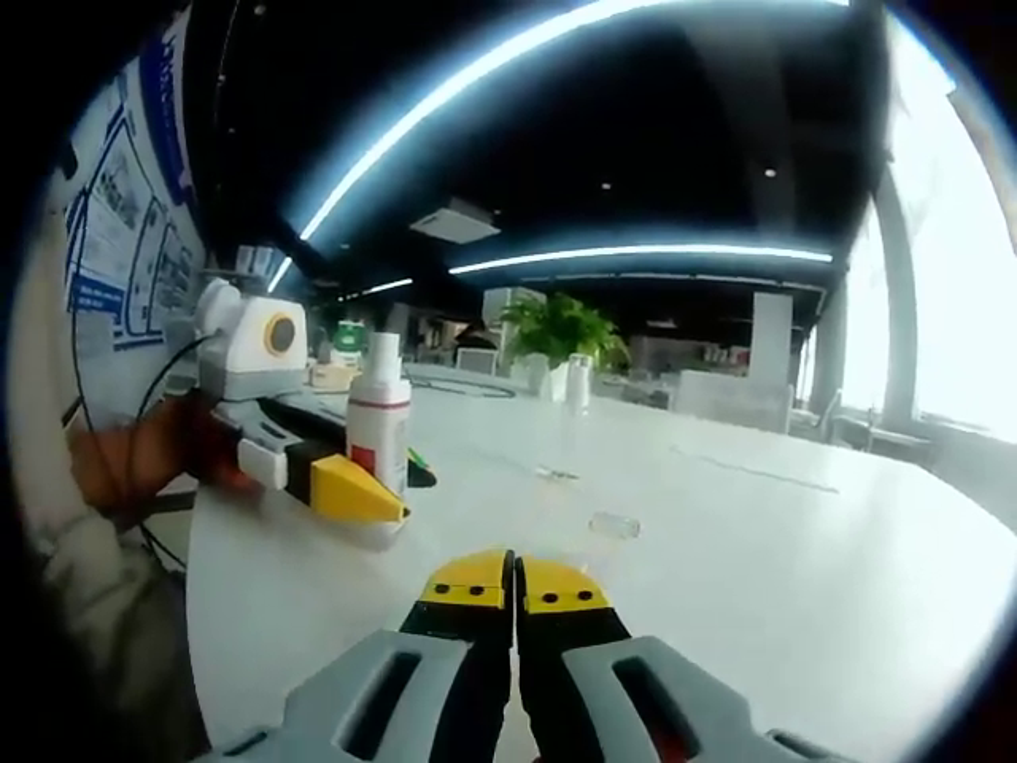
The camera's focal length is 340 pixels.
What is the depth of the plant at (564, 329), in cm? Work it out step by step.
Physical size ≈ 29.9 cm
Edge pixels: (515, 331), (616, 328)
Size in the image = sqrt((616 - 515)^2 + (331 - 328)^2) = 101 px
Distance = focal length * physical size / size in the image = 340 * 29.9 / 101 = 100.7 cm
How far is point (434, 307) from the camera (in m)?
5.233
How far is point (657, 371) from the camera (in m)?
4.946
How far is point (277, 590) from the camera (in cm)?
9.7
